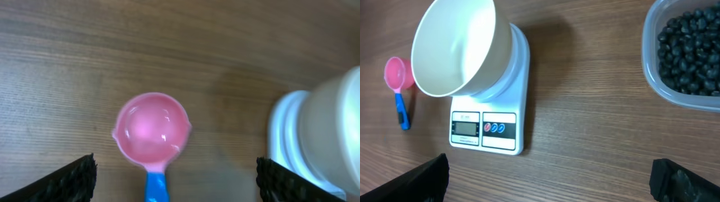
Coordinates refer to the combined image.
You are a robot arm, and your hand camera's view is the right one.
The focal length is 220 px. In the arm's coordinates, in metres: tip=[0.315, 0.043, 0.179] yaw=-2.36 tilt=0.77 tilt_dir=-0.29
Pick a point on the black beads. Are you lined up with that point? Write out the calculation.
Black beads: at (715, 50)
Spot straight below the gripper: (619, 150)
Error right in the picture ≈ 0.098 m
Error up in the picture ≈ 0.093 m
Picture right, in the arm's axes = (cos(yaw), sin(yaw)) = (cos(-2.36), sin(-2.36)) = (-0.710, -0.704)
Picture up, in the arm's axes = (-sin(yaw), cos(yaw)) = (0.704, -0.710)
Move = error right × picture right + error up × picture up = 0.098 × (-0.710, -0.704) + 0.093 × (0.704, -0.710) = (-0.004, -0.135) m
Goal = tip + move = (0.315, 0.043) + (-0.004, -0.135) = (0.311, -0.092) m
Length of the move = √((-0.004)² + (-0.135)²) = 0.135 m
Lined up (within 0.02 m)? 0.135 ≥ 0.02, so no
